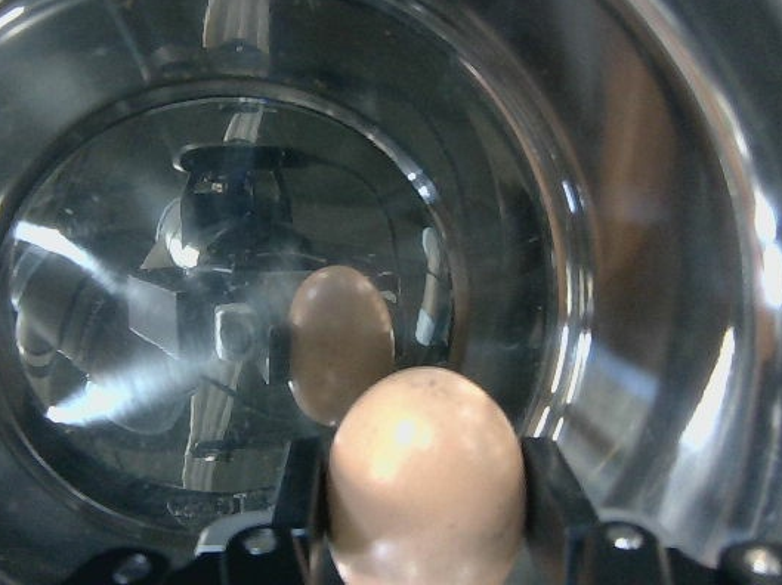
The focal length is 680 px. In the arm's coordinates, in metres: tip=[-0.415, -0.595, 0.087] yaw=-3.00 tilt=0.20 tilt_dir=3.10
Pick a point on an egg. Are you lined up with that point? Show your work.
Egg: pixel (426, 467)
Going straight down, the gripper lands at: (420, 478)
Gap right in the picture ~ -0.007 m
Gap up in the picture ~ 0.017 m
Picture right, in the arm's axes = (cos(yaw), sin(yaw)) = (cos(-3.00), sin(-3.00)) = (-0.990, -0.141)
Picture up, in the arm's axes = (-sin(yaw), cos(yaw)) = (0.141, -0.990)
Move = gap right * picture right + gap up * picture up = -0.007 * (-0.990, -0.141) + 0.017 * (0.141, -0.990) = (0.009, -0.016) m
Target = tip + move = (-0.415, -0.595) + (0.009, -0.016) = (-0.406, -0.611) m
Length of the move = sqrt(0.009**2 + (-0.016)**2) = 0.018 m
Lined up (within 0.02 m)? 0.018 < 0.02, so yes
